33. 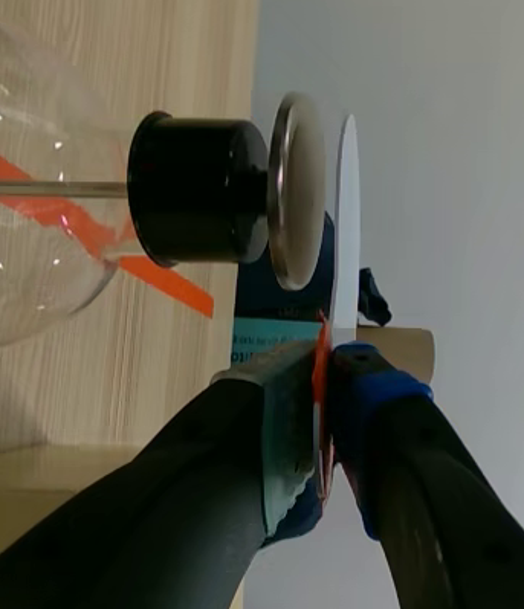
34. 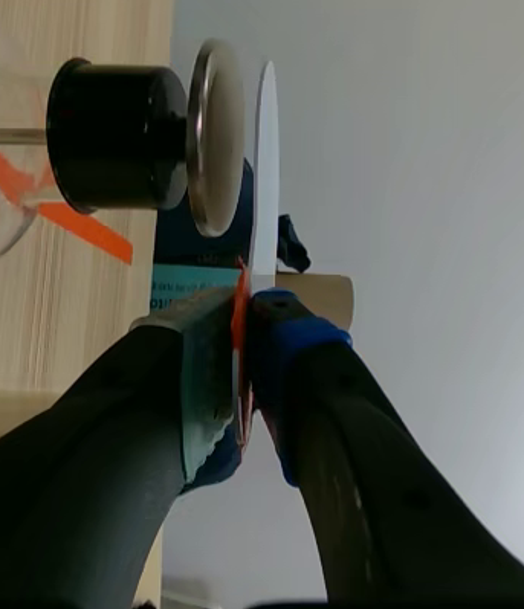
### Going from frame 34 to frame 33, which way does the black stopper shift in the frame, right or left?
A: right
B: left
A: right

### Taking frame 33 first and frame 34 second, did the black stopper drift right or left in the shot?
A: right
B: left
B: left

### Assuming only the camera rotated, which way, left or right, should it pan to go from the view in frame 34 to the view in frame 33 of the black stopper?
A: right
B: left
B: left

